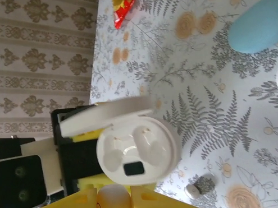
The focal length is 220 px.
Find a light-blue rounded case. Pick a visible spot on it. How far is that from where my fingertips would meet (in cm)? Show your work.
Where the fingertips would meet: pixel (113, 197), depth ≈ 9.3 cm
Light-blue rounded case: pixel (261, 16), depth ≈ 20.6 cm
Ahead = object depth - fingertip depth = 20.6 - 9.3 = 11.3 cm
Right of the fingertips ≈ 14.2 cm
Down from the fingertips ≈ -12.9 cm
Total distance = √(ahead² + right² + down²) = √(11.3² + 14.2² + (-12.9)²) = 22.3 cm
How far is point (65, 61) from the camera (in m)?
0.698
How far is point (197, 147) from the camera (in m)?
0.306
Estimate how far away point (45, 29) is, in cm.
64.8
